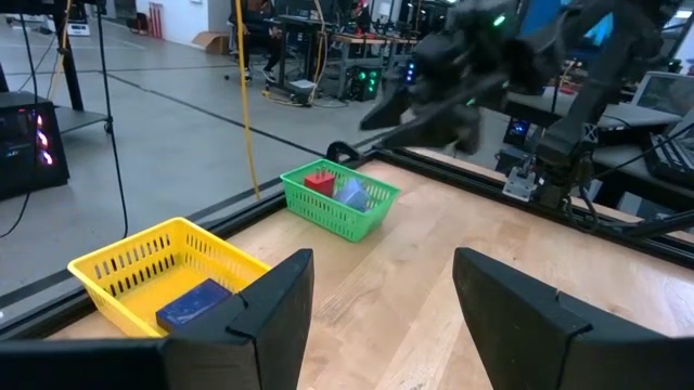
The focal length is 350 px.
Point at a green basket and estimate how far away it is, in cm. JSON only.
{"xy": [339, 203], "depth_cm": 47.9}
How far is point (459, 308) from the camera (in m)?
0.41
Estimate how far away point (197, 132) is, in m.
3.07
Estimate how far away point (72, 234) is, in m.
1.66
